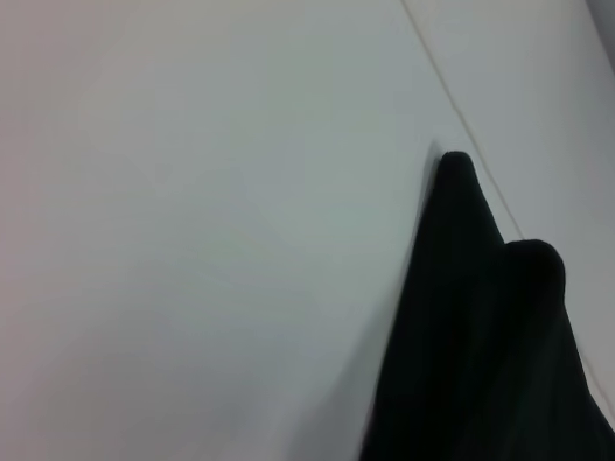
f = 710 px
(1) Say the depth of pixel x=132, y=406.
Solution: 5.8 inches
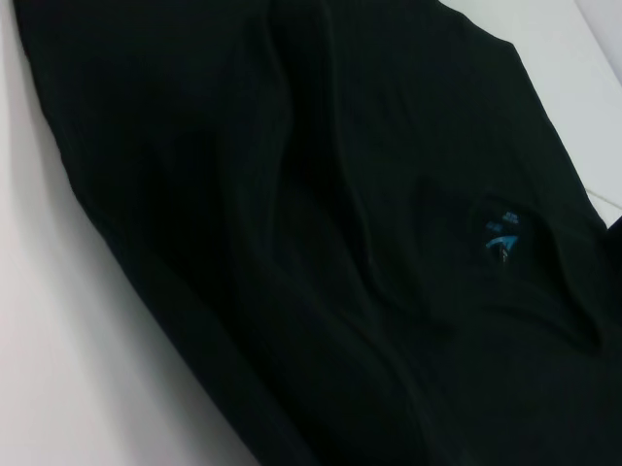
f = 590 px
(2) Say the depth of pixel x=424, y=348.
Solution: 11.4 inches
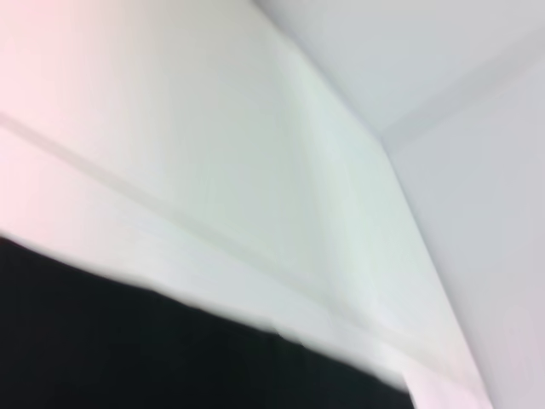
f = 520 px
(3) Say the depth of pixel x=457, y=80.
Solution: 43.0 inches
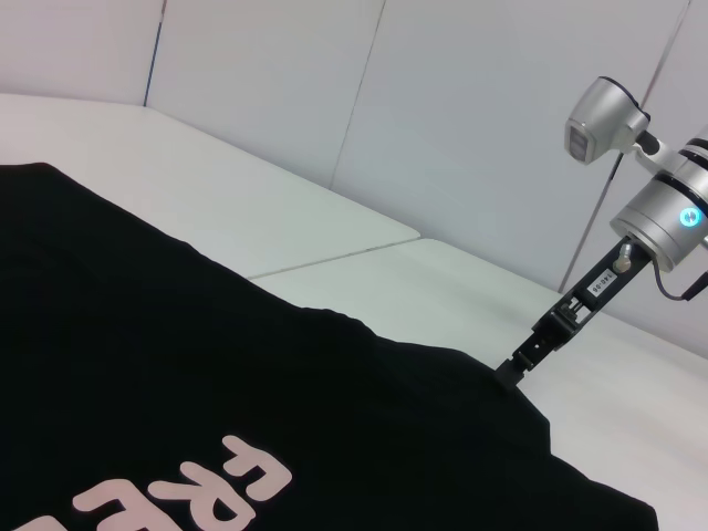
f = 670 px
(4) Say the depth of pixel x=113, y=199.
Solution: 27.0 inches
